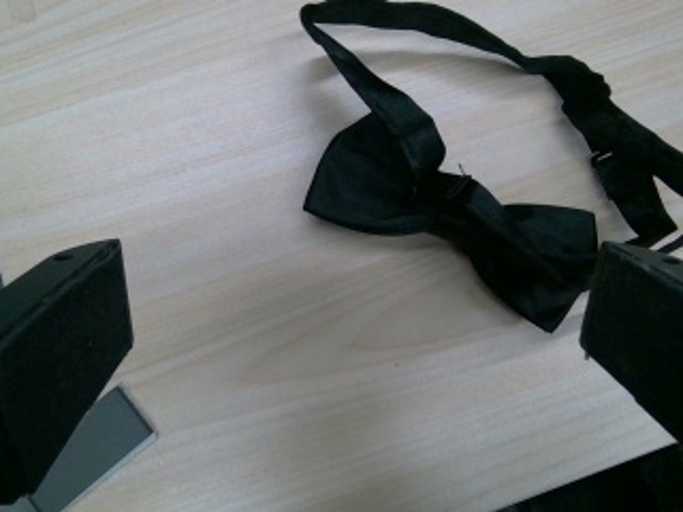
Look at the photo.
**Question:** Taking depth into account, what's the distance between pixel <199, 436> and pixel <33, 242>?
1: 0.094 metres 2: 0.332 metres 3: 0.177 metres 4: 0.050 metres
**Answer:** 1

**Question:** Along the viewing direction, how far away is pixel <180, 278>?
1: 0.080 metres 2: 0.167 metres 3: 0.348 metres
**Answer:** 2

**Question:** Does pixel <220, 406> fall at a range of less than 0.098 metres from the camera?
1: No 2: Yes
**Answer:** 1

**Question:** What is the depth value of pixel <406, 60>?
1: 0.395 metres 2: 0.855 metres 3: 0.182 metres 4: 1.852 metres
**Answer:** 3

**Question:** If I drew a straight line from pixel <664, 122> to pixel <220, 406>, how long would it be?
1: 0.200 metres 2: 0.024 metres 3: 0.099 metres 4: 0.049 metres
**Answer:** 1

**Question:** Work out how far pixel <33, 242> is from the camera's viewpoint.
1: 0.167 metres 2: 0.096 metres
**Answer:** 1

